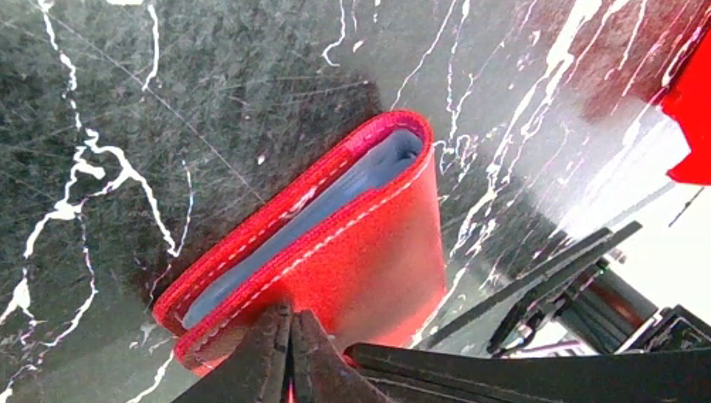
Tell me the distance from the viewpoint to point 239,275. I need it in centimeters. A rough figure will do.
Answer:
13 cm from the camera.
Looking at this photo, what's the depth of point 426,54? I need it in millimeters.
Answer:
About 143 mm.
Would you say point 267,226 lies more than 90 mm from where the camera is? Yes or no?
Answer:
yes
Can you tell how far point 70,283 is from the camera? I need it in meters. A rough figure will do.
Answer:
I'd say 0.11 m.
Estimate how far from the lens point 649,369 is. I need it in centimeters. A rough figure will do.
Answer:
About 14 cm.
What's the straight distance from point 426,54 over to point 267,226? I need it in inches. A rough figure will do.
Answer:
Best guess: 2 in.
